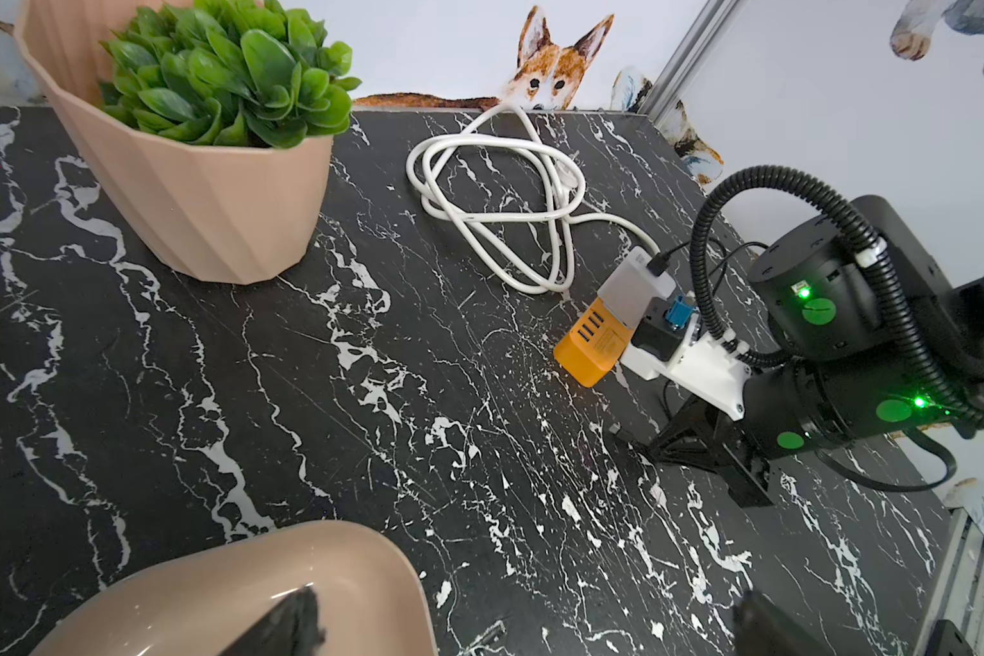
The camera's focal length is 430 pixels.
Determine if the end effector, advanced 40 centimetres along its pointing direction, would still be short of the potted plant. Nope
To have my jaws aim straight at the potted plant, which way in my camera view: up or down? Up
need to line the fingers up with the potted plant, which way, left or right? Left
